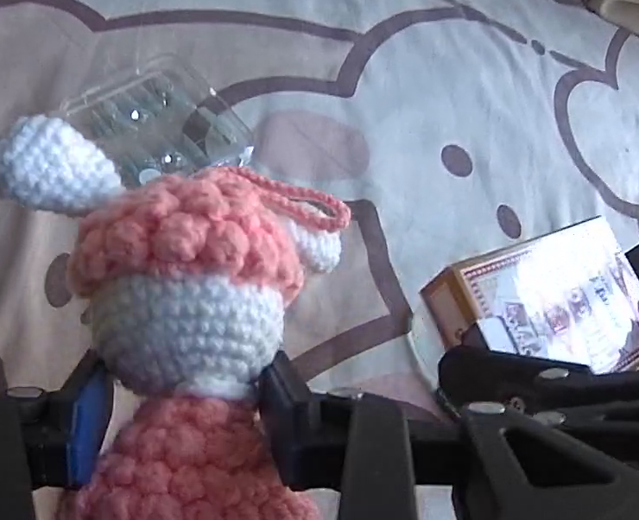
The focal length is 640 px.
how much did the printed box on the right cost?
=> Can't tell from the photo.
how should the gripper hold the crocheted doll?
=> Gently, without pulling the yarn.
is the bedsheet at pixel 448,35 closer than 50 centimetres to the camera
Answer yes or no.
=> yes
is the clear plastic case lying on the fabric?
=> Yes, it is.
